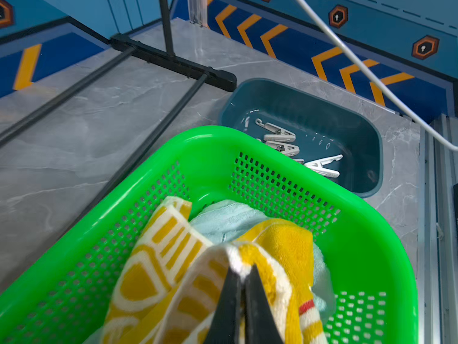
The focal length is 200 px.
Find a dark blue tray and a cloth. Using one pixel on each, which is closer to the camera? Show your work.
Dark blue tray: at (332, 130), depth ~ 38.7 cm
Cloth: at (156, 295), depth ~ 19.8 cm
Comparison: 19.8 < 38.7
Closer to the camera: cloth
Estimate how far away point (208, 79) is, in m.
0.448
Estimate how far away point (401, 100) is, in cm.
53.2
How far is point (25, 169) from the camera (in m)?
0.291
